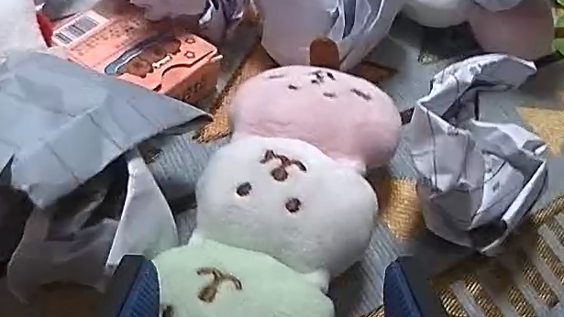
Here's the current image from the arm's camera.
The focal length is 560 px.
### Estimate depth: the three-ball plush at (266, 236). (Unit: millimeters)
Looks like 135 millimeters.

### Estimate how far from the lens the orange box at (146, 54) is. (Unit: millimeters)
About 186 millimeters.

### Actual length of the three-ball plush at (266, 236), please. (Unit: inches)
Somewhere around 2 inches.

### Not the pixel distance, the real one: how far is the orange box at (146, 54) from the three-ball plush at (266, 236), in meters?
Approximately 0.08 meters.

